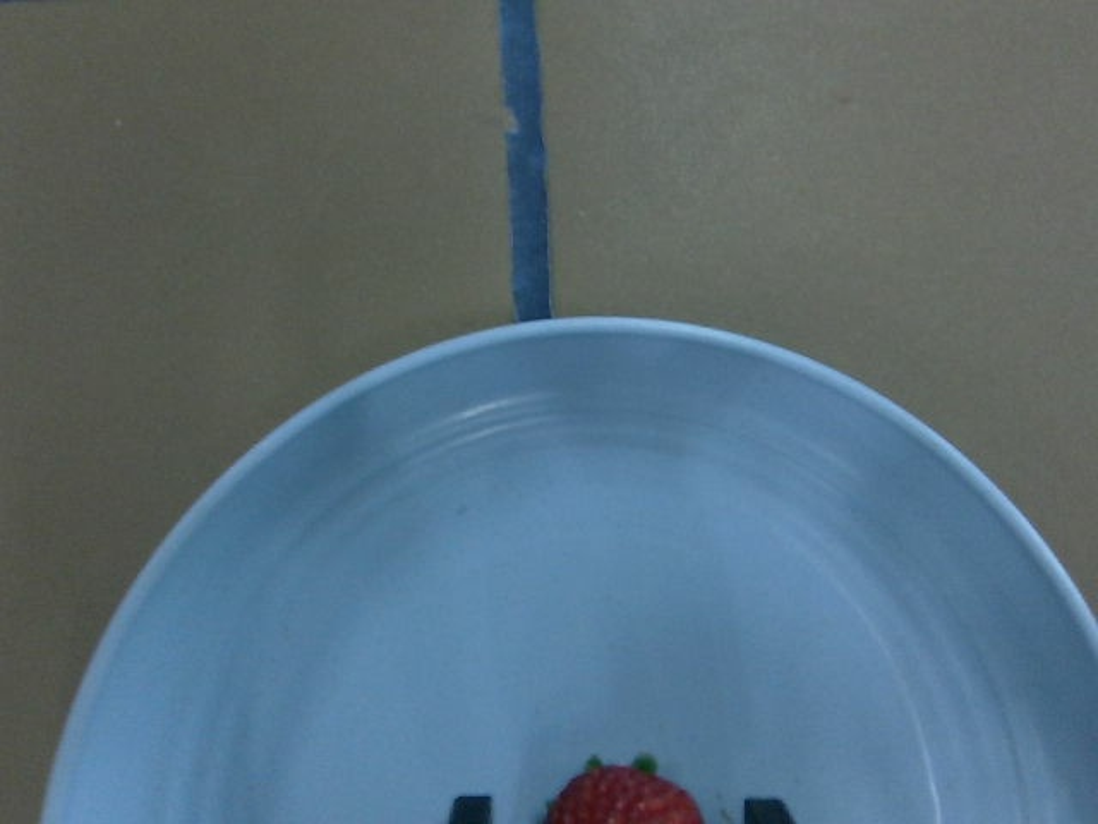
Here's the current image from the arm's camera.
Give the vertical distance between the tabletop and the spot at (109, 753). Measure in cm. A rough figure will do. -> 2
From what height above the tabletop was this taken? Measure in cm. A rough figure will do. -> 18
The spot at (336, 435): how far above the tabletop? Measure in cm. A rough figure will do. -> 2
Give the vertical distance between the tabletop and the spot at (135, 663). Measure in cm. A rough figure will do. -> 2
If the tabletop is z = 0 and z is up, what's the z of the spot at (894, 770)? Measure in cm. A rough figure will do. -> 0
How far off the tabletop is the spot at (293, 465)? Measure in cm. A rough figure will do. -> 2
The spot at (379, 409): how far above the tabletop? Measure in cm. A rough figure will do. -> 2
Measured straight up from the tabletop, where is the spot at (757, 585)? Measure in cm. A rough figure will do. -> 0
